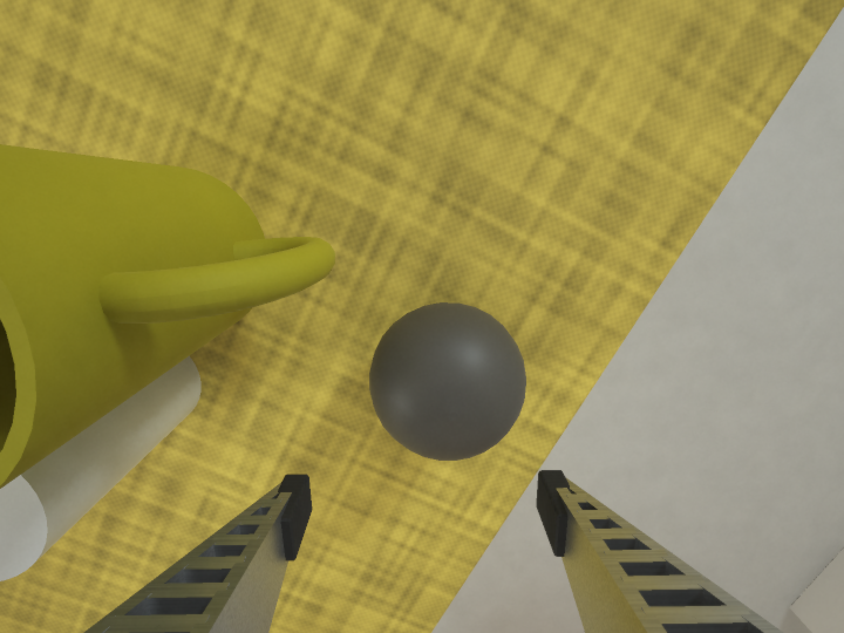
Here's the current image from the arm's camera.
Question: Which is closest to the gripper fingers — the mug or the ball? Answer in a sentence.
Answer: It's the ball.

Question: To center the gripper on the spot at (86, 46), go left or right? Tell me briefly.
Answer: Hmm, left.

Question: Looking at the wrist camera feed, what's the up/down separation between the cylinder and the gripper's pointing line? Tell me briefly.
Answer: Looks like 0.5 centimeters up.

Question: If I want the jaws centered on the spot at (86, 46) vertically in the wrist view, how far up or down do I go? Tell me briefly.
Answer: Around 12.9 centimeters up, I think.

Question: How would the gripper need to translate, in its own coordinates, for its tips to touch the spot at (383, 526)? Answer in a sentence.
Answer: The fingertips need to go 1.8 centimeters left, 7.2 centimeters down and 6.9 centimeters forward.

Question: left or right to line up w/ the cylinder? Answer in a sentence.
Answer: For the cylinder, it's left.

